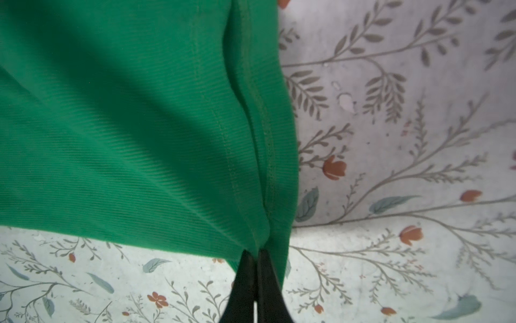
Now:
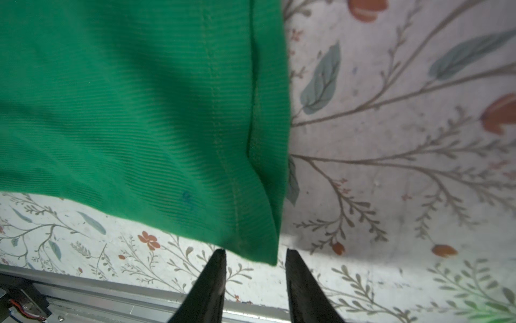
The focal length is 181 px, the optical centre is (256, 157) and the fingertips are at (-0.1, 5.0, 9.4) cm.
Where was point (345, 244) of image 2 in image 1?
[324, 306]
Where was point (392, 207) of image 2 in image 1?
[354, 282]
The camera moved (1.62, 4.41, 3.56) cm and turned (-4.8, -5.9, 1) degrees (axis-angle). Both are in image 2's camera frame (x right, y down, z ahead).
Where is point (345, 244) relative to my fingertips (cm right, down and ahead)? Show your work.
Same point in image 1: (324, 306)
Lens distortion: small, but non-square pixels can throw off triangulation
Estimated depth ≈ 9.3 cm
Right of the camera ≈ 4.6 cm
Down from the camera ≈ 4.2 cm
From the fingertips = (right, down, depth) − fingertips = (4.6, 4.2, 9.3) − (-0.1, 5.0, 9.4) = (4.7, -0.8, -0.1) cm
Between the fingers? maybe
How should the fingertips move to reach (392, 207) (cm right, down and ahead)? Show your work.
Same point in image 1: (354, 282)
Lens distortion: small, but non-square pixels can throw off triangulation
Estimated depth ≈ 8.0 cm
Right of the camera = (x − centre x) × depth / focal length = (392 − 256) × 8.0 / 181 = 6.0 cm
Down from the camera = (y − centre y) × depth / focal length = (207 − 157) × 8.0 / 181 = 2.2 cm
From the fingertips = (right, down, depth) − fingertips = (6.0, 2.2, 8.0) − (-0.1, 5.0, 9.4) = (6.1, -2.8, -1.4) cm
Between the fingers? no
